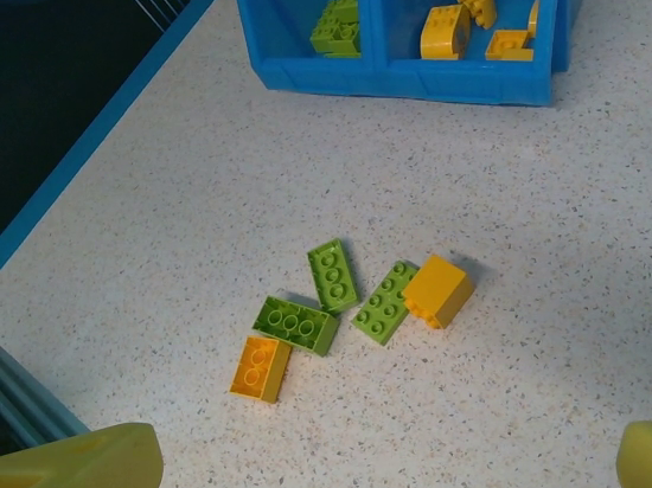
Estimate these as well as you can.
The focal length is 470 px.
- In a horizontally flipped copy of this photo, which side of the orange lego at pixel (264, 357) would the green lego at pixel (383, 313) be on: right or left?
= left
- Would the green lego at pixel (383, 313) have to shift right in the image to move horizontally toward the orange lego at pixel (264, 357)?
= no
